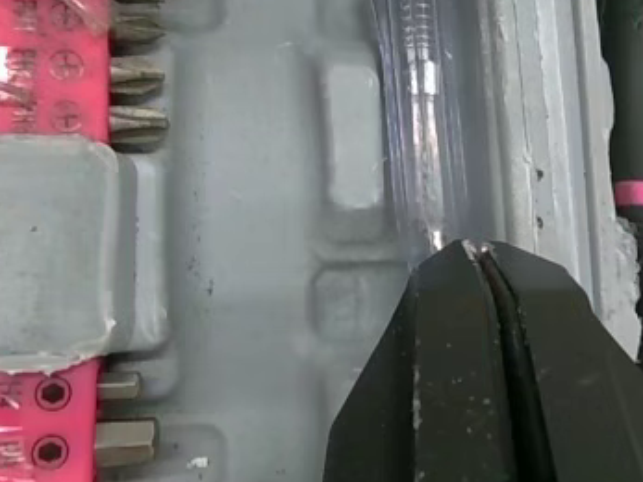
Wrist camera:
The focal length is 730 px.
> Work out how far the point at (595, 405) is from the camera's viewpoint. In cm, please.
Depth: 6.1 cm.
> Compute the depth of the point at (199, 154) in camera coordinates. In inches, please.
Approximately 4.5 in.
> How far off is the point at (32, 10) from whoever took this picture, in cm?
10.9 cm or so.
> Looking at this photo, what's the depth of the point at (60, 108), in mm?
Looks like 108 mm.
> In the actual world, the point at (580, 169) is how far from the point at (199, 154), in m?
Somewhere around 0.061 m.
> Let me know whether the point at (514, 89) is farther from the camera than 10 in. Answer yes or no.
No
